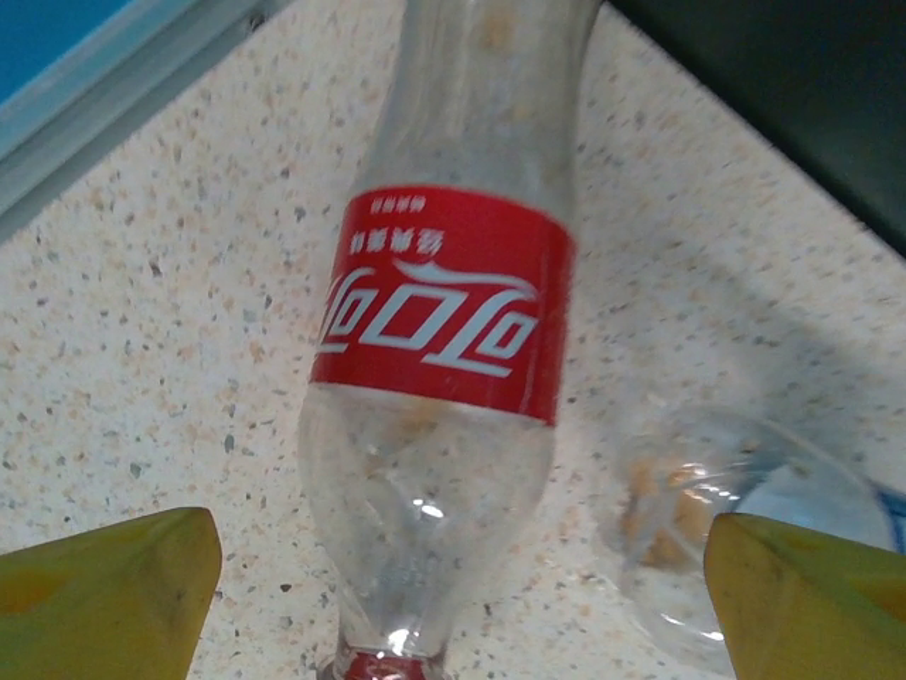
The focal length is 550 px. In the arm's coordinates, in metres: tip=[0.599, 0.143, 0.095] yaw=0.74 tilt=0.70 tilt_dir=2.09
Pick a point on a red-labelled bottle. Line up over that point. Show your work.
Red-labelled bottle: pixel (442, 303)
Spot straight below the gripper: (439, 524)
Error right in the image ≈ -0.001 m
Error up in the image ≈ 0.045 m
Image right, in the arm's axes = (cos(yaw), sin(yaw)) = (cos(0.74), sin(0.74)) = (0.738, 0.674)
Image up, in the arm's axes = (-sin(yaw), cos(yaw)) = (-0.674, 0.738)
Move = error right * image right + error up * image up = -0.001 * (0.738, 0.674) + 0.045 * (-0.674, 0.738) = (-0.031, 0.033) m
New position = tip + move = (0.599, 0.143) + (-0.031, 0.033) = (0.568, 0.176) m
Length of the move = sqrt((-0.031)^2 + 0.033^2) = 0.045 m
Lined up already (within 0.02 m)? 0.045 >= 0.02, so no
